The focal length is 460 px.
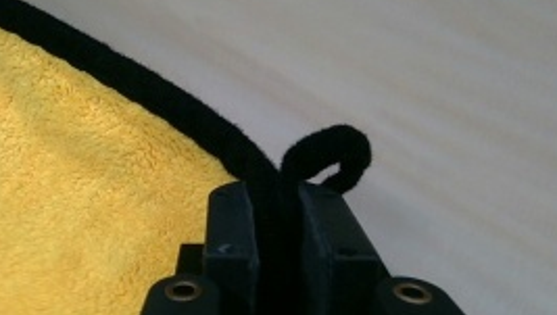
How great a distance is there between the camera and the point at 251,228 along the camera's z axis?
0.257ft

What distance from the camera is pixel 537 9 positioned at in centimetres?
22.1

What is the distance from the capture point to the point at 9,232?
0.130m

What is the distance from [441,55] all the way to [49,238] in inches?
6.65

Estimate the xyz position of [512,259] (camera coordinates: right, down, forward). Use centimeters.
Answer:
(7.0, 3.1, 14.4)

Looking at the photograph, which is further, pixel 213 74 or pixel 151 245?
pixel 213 74

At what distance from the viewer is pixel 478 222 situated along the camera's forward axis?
0.500 feet

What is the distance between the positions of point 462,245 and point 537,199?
0.033 m

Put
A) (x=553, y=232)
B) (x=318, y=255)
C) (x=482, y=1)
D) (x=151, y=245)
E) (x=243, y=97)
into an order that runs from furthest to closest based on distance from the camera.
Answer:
(x=482, y=1) → (x=243, y=97) → (x=553, y=232) → (x=151, y=245) → (x=318, y=255)

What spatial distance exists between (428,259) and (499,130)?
0.063 meters

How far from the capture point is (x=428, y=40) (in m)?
0.208

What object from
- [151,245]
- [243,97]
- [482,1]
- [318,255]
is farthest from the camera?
[482,1]

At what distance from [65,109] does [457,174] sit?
0.131 meters

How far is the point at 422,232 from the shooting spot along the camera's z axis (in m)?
0.150

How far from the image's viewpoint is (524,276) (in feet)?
0.463

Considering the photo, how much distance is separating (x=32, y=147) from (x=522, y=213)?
0.160m

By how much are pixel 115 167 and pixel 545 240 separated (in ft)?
0.434

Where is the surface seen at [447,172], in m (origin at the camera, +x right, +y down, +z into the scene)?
(0.058, 0.005, 0.165)

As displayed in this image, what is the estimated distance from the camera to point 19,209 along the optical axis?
0.438ft

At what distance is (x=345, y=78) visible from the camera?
0.194 meters

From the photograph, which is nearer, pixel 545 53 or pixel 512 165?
pixel 512 165

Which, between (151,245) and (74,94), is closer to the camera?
(151,245)

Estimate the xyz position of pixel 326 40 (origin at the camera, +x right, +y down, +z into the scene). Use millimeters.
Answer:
(20, -52, 209)
